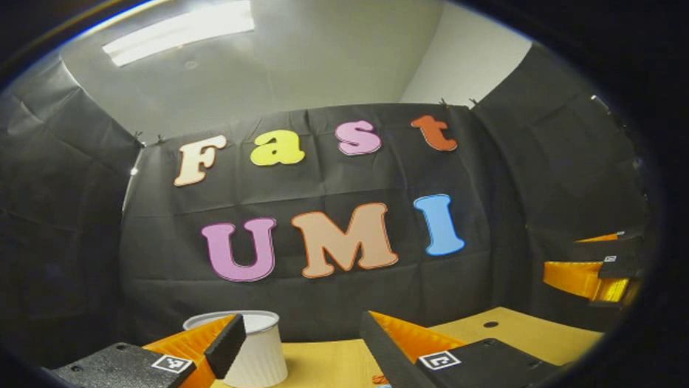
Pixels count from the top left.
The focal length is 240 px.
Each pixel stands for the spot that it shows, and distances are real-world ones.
Q1. The spot at pixel (438, 213) is how far from the spot at pixel (177, 380)? Roughly is fine.
A1. Estimated: 37 inches.

Q2. The spot at pixel (338, 211) is how far from the spot at pixel (446, 128)? Roughly is fine.
A2. Estimated: 26 inches.

Q3. The spot at pixel (283, 201) is how far from the spot at pixel (374, 162)? Roughly is fine.
A3. Estimated: 15 inches.

Q4. Camera distance of the spot at pixel (374, 162)? Roughly is fine.
A4. That's 35 inches.

Q5. How far back from the lens is the spot at pixel (283, 201)? Roughly is fine.
A5. 33 inches.

Q6. I need to know which of the spot at pixel (177, 380) and the spot at pixel (446, 128) is farther from the camera.
A6. The spot at pixel (446, 128) is deeper.

Q7. Looking at this photo, what's the depth of the spot at pixel (338, 211)? Roughly is fine.
A7. The depth is 34 inches.

